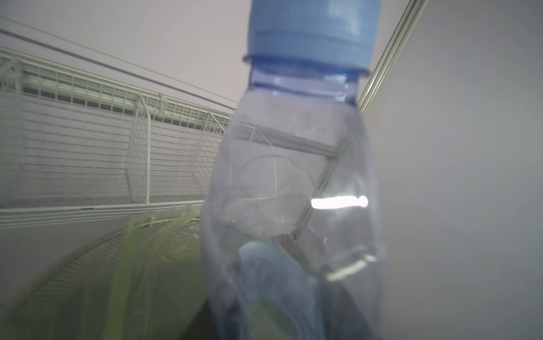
what is distance of the spot at (x=419, y=102) to the camera
In cm, please.
59.4 centimeters.
Is it the spot at (x=450, y=208) or the spot at (x=218, y=47) that's farther from the camera?
The spot at (x=450, y=208).
The spot at (x=61, y=126) is how far from the camera in cm?
27.5 centimeters.
